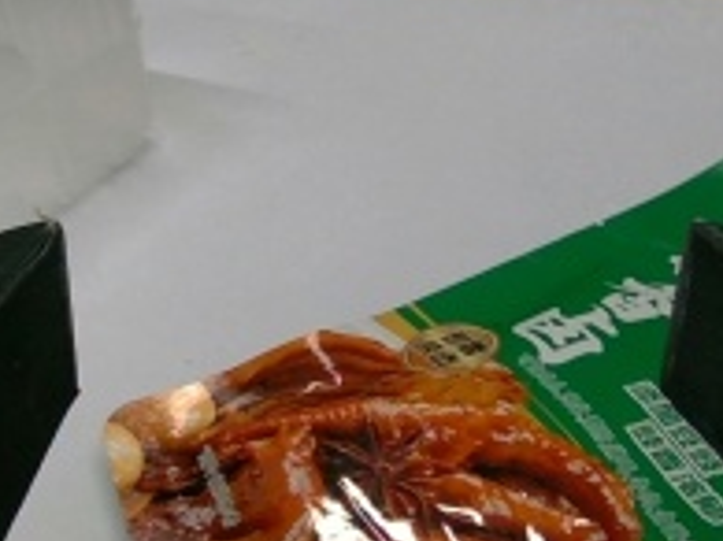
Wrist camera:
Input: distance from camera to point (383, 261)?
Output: Around 26.2 cm.
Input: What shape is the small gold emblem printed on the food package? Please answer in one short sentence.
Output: The gold emblem is an oval.
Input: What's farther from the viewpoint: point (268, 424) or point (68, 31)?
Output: Point (68, 31).
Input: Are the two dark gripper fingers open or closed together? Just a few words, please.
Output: Open, spread apart
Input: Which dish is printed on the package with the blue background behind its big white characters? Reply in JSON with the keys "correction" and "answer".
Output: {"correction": "The background behind the big white characters is green, not blue.", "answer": "It shows a glossy reddish-brown meat dish with star anise on top."}
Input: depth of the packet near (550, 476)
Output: Around 17.7 cm.
